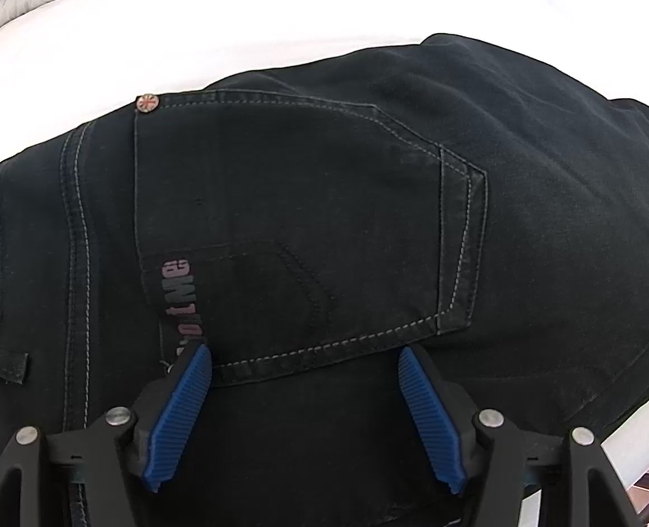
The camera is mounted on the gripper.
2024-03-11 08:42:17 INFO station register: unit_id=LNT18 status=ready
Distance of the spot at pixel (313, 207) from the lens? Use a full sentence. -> From the lens, the spot at pixel (313, 207) is about 5.5 inches away.
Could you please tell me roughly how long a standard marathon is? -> About 42.2 kilometres.
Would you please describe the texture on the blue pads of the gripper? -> The blue pads have fine parallel ridges across them.
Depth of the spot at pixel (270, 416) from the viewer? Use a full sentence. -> From the look of it, the spot at pixel (270, 416) is 4.5 inches from the camera.
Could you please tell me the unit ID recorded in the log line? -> LNT18
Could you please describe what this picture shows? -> A gripper with two blue-padded fingers is positioned over a dark pair of jeans or similar garment with a stitched pocket, lying on a white surface.
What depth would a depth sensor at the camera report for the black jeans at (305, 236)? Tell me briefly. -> The black jeans at (305, 236) sit 5.3 inches from the camera.
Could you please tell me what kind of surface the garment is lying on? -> A white surface, possibly a sheet.
